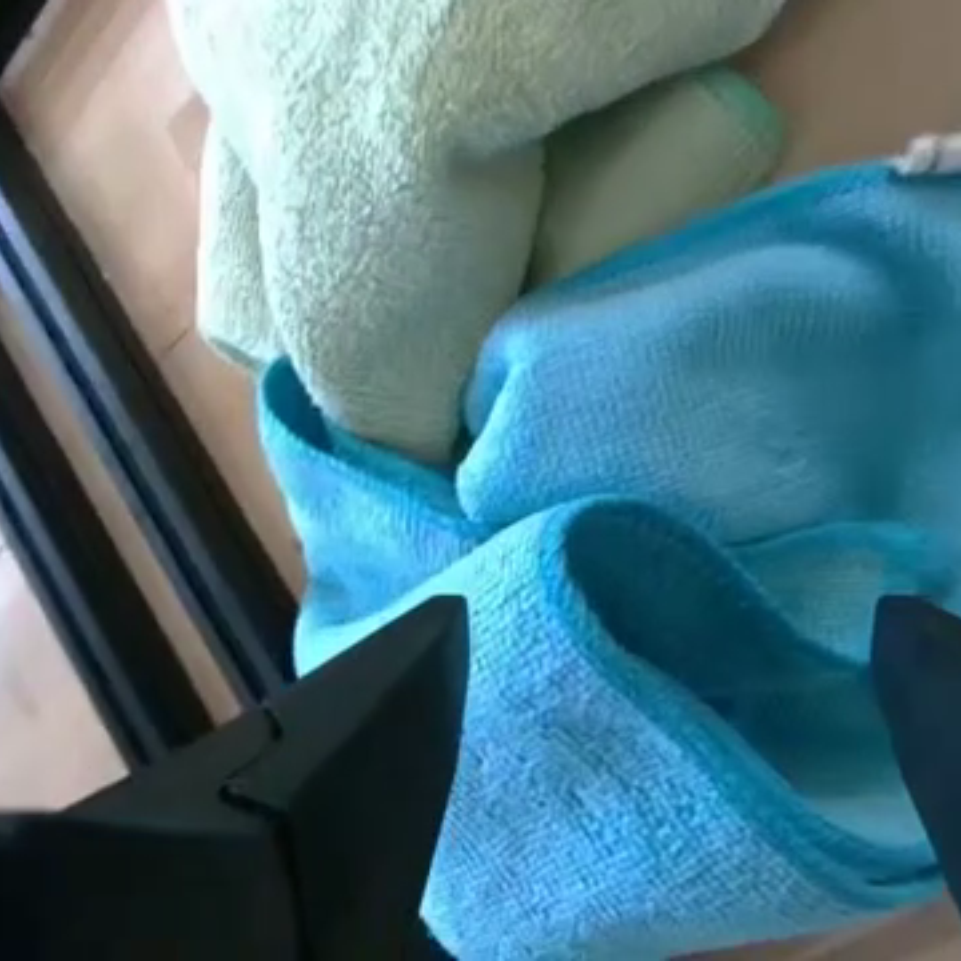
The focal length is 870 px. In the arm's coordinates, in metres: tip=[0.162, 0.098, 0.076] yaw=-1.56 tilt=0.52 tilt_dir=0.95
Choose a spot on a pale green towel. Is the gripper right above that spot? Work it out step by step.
Pale green towel: pixel (415, 185)
Where the gripper would land: (799, 569)
Error right in the image ~ -0.069 m
Error up in the image ~ 0.075 m
Image right, in the arm's axes = (cos(yaw), sin(yaw)) = (cos(-1.56), sin(-1.56)) = (0.011, -1.000)
Image up, in the arm's axes = (-sin(yaw), cos(yaw)) = (1.000, 0.011)
Move = error right * image right + error up * image up = -0.069 * (0.011, -1.000) + 0.075 * (1.000, 0.011) = (0.074, 0.070) m
Target = tip + move = (0.162, 0.098) + (0.074, 0.070) = (0.236, 0.168) m
Length of the move = sqrt(0.074**2 + 0.070**2) = 0.102 m
Lined up (within 0.02 m)? 0.102 >= 0.02, so no
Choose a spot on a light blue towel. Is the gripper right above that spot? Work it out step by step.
Light blue towel: pixel (818, 508)
Where the gripper would land: (799, 569)
Error right in the image ~ 0.002 m
Error up in the image ~ 0.012 m
Image right, in the arm's axes = (cos(yaw), sin(yaw)) = (cos(-1.56), sin(-1.56)) = (0.011, -1.000)
Image up, in the arm's axes = (-sin(yaw), cos(yaw)) = (1.000, 0.011)
Move = error right * image right + error up * image up = 0.002 * (0.011, -1.000) + 0.012 * (1.000, 0.011) = (0.012, -0.002) m
Target = tip + move = (0.162, 0.098) + (0.012, -0.002) = (0.174, 0.096) m
Length of the move = sqrt(0.012**2 + (-0.002)**2) = 0.012 m
Lined up (within 0.02 m)? 0.012 < 0.02, so yes
